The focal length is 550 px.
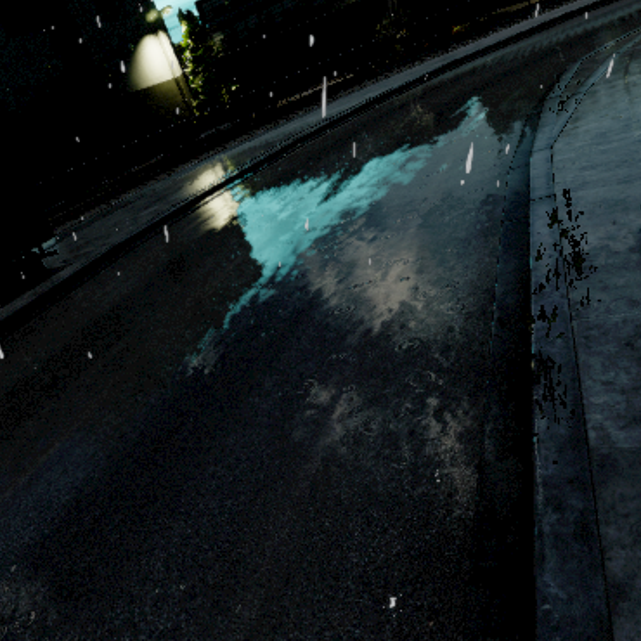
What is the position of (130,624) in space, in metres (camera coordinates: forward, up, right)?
(3.78, -2.22, -1.38)

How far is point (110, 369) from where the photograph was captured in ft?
27.6

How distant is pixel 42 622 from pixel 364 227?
8135 mm

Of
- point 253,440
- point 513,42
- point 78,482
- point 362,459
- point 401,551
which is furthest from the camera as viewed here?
point 513,42

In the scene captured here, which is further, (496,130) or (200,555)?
(496,130)

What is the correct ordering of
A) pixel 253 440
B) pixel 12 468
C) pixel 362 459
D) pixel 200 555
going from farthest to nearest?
pixel 12 468 > pixel 253 440 > pixel 362 459 > pixel 200 555

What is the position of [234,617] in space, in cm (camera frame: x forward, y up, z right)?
(356, -203, -59)

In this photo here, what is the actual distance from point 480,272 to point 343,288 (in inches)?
77.9

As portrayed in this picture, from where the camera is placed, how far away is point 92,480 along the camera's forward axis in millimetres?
5705

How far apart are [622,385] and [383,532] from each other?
2020mm

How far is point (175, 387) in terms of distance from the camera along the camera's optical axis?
709 cm

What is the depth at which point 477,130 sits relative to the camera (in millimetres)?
14401

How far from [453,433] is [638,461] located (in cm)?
145

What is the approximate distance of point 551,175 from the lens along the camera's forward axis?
8.58 meters

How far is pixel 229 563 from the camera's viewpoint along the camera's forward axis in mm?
4019

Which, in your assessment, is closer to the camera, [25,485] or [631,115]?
[25,485]

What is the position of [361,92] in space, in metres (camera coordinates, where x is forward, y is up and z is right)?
(31.27, 12.01, 2.11)

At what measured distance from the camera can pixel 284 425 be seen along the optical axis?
5.47 m

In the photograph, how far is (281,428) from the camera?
544cm

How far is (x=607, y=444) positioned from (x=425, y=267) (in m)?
4.56

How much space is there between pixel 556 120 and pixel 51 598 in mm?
11582

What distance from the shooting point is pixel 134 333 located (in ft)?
31.3

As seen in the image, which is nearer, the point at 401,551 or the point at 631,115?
the point at 401,551
